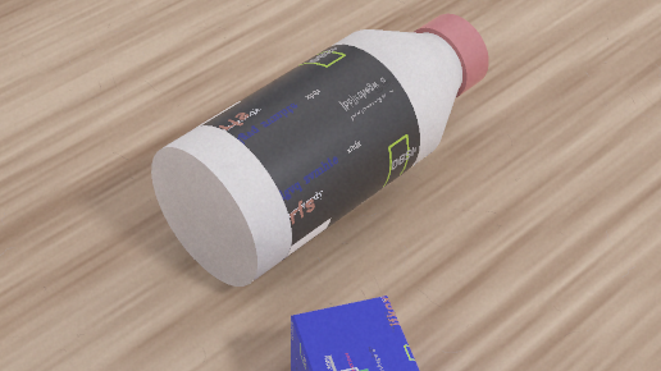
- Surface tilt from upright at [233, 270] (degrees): 0
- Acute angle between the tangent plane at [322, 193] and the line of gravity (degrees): 18
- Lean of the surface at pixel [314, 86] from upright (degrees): 90
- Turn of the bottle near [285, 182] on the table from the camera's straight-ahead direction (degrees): 43
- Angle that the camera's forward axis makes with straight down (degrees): 46
